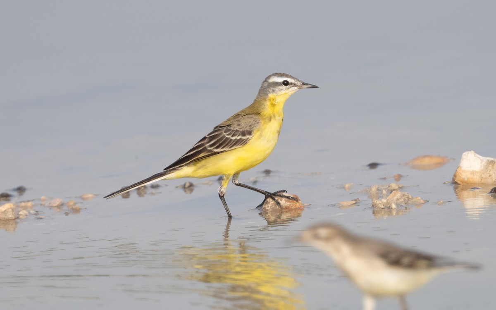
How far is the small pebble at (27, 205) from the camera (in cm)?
1096.1
